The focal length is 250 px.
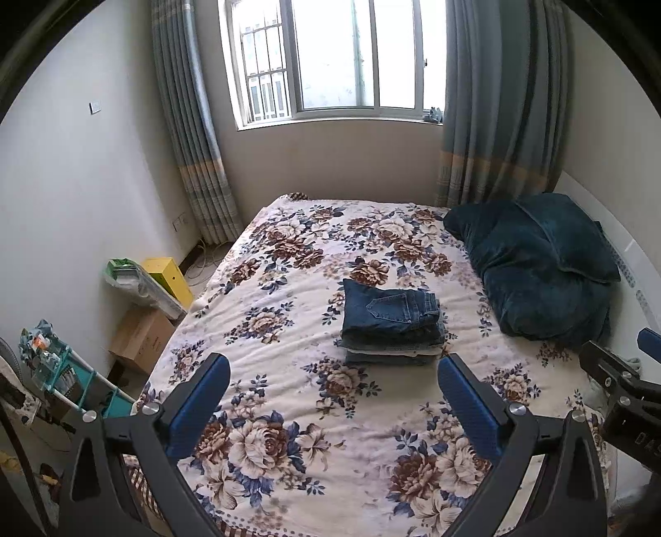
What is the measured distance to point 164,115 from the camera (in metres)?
1.329

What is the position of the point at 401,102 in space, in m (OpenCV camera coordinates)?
(0.453, -1.192, 1.331)

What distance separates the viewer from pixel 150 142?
129.9 centimetres

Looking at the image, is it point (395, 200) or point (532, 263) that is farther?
point (395, 200)

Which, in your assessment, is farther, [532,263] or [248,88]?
[248,88]

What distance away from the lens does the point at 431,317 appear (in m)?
0.662

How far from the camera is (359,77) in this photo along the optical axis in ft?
4.107

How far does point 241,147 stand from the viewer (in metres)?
1.604

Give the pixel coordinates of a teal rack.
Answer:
[62, 372]

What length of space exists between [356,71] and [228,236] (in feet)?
5.503

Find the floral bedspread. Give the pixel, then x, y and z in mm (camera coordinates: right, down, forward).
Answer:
(289, 331), at (-154, 176, 875)

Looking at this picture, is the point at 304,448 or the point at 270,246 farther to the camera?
the point at 270,246

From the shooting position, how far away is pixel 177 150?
149.5 centimetres

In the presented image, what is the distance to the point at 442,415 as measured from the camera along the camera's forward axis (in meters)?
0.623

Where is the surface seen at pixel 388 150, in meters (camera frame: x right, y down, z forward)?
(0.351, -0.833, 1.427)

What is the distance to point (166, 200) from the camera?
1628 mm

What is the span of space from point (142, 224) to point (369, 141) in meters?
1.689

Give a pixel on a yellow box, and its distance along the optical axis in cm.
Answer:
(170, 277), 146.3 cm

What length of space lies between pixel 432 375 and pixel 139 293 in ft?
5.094

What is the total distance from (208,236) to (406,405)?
210.6 centimetres
